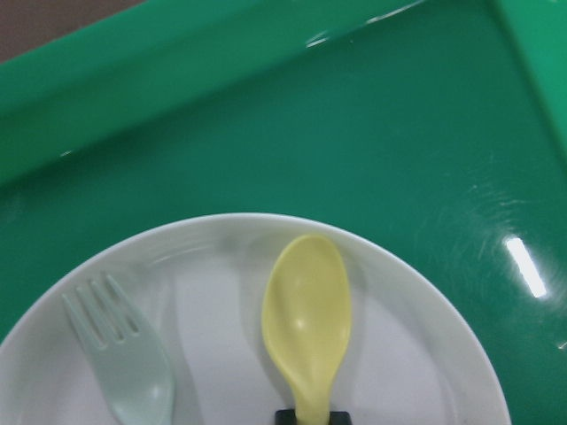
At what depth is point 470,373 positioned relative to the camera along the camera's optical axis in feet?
0.479

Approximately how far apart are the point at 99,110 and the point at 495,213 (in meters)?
0.153

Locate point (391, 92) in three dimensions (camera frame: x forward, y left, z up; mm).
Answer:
(160, -42, 47)

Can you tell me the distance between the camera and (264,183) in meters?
0.157

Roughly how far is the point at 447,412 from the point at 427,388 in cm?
1.1

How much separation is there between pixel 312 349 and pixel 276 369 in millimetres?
17

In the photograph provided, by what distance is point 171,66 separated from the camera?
138 millimetres

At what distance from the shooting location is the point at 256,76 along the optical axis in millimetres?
156

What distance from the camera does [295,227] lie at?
144mm

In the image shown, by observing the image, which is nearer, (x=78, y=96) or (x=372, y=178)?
(x=78, y=96)

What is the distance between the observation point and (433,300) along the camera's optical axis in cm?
14.3

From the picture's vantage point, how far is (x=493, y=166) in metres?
0.163

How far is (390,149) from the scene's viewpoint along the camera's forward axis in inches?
6.30

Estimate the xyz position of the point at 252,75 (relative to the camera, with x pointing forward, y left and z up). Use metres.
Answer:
(0.156, 0.012, 0.053)

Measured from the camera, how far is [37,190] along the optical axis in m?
0.151

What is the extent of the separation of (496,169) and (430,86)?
0.042 meters

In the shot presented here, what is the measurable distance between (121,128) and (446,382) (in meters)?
0.152

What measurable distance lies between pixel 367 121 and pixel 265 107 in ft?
0.130

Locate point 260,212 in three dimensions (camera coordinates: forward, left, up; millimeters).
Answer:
(157, 9, 1)

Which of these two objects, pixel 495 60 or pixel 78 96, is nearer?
pixel 78 96
